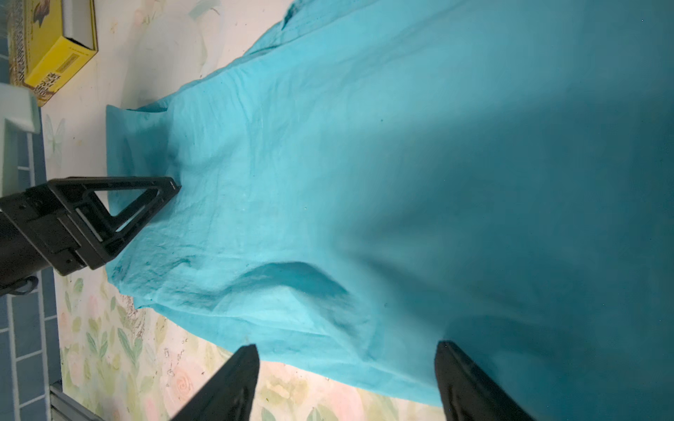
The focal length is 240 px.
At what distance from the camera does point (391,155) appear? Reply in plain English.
Looking through the camera, point (391,155) is about 5.5 inches away.

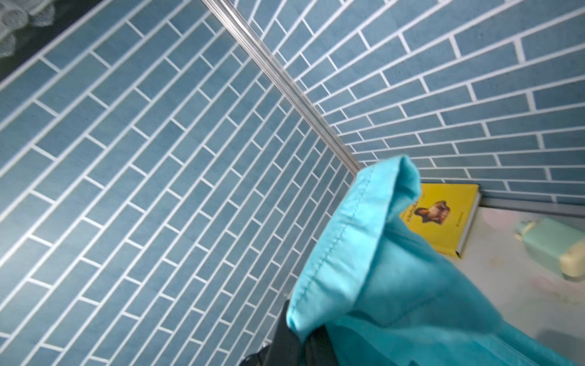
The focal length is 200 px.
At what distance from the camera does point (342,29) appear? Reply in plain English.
Looking through the camera, point (342,29) is about 15.2 inches away.

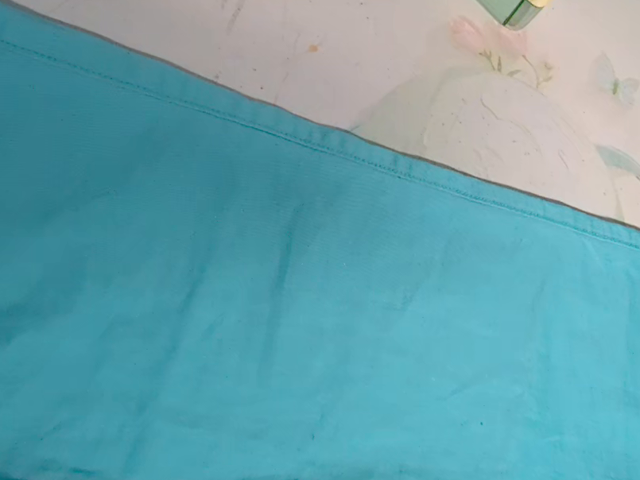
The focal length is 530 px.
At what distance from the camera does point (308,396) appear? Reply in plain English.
Looking through the camera, point (308,396) is about 10.4 inches away.

